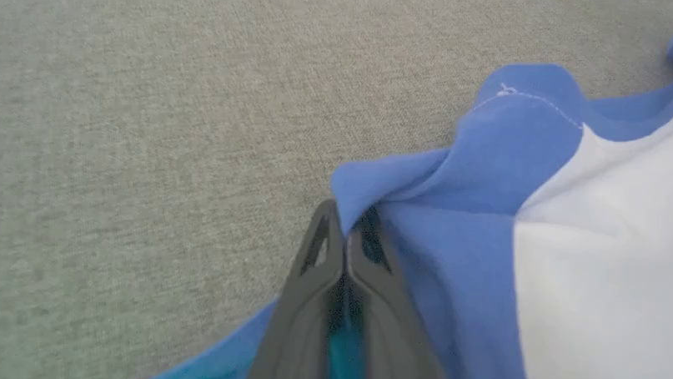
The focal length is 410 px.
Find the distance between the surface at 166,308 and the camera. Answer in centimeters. The depth is 11.1 centimeters.
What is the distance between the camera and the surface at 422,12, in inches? It's about 8.6 inches away.
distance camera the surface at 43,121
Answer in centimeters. That's 14.3 centimeters.
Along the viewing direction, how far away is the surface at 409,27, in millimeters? Around 206 millimeters.
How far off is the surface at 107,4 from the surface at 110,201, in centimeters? I'd say 11.8 centimeters.
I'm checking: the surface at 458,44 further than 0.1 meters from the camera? yep
